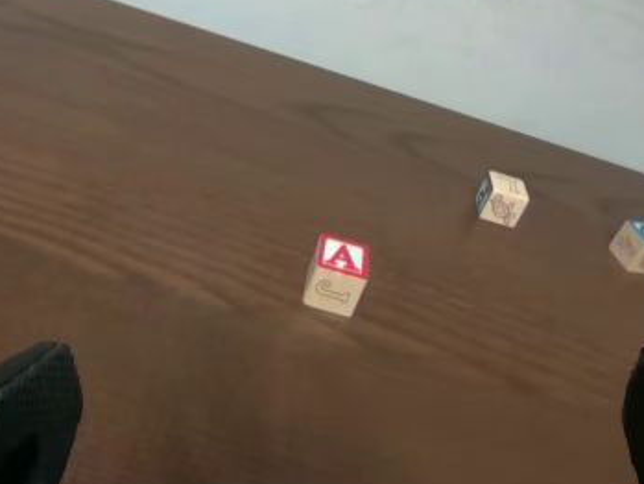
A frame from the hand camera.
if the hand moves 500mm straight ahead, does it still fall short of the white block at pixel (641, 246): no
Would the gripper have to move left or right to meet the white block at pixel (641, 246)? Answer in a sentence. Relative to the end effector, the white block at pixel (641, 246) falls on the right.
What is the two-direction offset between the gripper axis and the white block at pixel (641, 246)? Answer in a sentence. The in-plane displacement from the gripper axis to the white block at pixel (641, 246) amounts to 227mm right and 189mm down.
